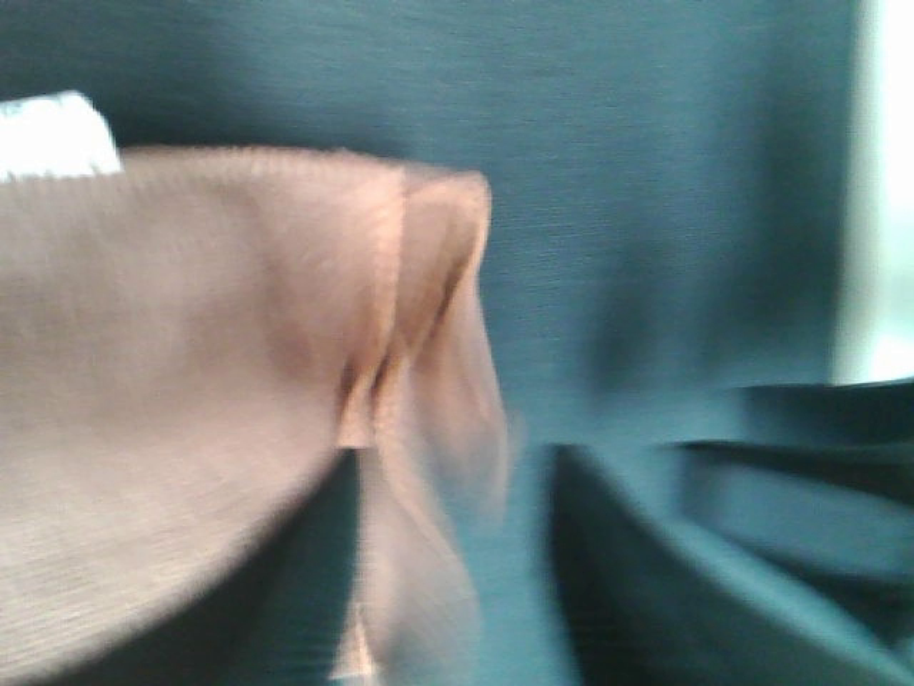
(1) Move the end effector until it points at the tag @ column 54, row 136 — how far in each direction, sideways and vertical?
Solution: 0.082m left, 0.054m up.
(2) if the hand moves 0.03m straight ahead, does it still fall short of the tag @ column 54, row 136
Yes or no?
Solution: Yes.
